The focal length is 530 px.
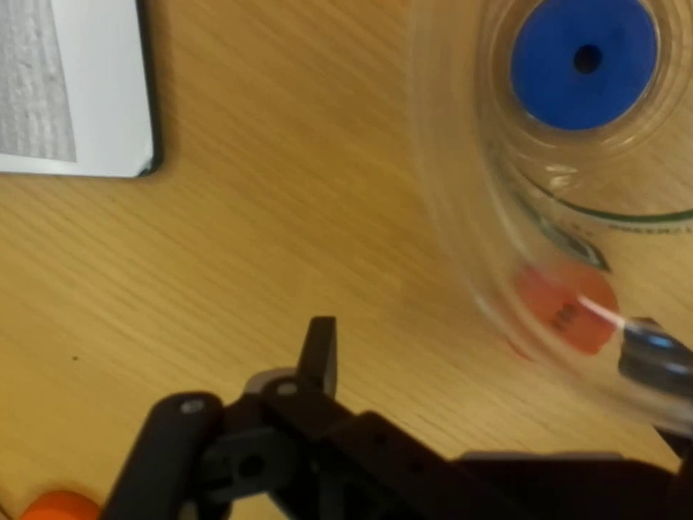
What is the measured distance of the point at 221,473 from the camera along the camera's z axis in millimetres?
111

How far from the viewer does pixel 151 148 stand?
173 mm

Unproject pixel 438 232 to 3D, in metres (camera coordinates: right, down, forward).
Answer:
(0.031, -0.009, 0.176)

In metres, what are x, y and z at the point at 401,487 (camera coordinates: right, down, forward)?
(0.008, 0.035, 0.080)

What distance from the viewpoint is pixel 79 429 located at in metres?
0.23

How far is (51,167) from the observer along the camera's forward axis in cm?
18.0

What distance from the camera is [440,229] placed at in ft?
0.57

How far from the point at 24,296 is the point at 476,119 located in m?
0.17

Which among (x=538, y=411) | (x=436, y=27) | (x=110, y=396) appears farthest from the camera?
(x=110, y=396)

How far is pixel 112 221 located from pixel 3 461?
12.9 cm

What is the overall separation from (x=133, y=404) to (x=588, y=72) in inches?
7.94

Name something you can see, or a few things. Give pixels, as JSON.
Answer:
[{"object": "blue ring", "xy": [554, 79]}]

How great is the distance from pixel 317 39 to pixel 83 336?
14.1 cm

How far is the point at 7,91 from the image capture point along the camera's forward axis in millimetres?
172

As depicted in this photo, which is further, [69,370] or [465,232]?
[69,370]

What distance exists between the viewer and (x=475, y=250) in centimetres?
17.6

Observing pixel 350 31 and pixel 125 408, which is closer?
pixel 350 31

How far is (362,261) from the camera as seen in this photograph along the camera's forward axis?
0.601ft
